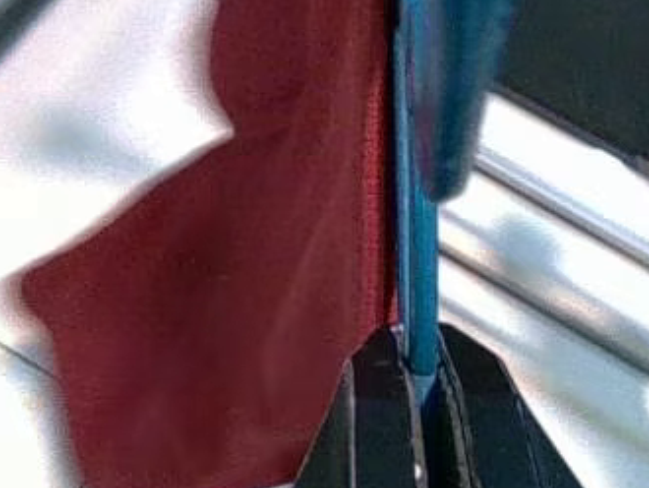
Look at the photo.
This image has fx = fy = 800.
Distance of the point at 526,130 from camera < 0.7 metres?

nope

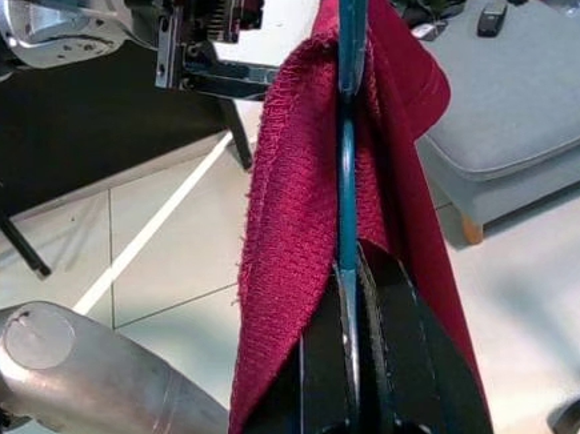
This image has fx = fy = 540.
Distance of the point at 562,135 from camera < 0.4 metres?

nope

